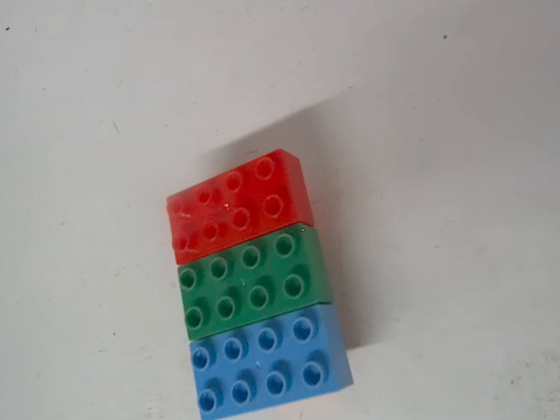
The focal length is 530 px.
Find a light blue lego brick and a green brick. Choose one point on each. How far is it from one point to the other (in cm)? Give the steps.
Light blue lego brick: at (274, 363), depth ≈ 21.4 cm
Green brick: at (264, 278), depth ≈ 22.3 cm
Gap in the image plane ≈ 3.1 cm
Depth gap = 22.3 − 21.4 = 0.9 cm
Distance = √(gap in the image plane² + depth gap²) = √(3.1² + 0.9²) = 3.2 cm
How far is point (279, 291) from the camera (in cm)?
21.9
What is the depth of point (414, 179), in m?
0.244
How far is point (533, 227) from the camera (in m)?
0.220
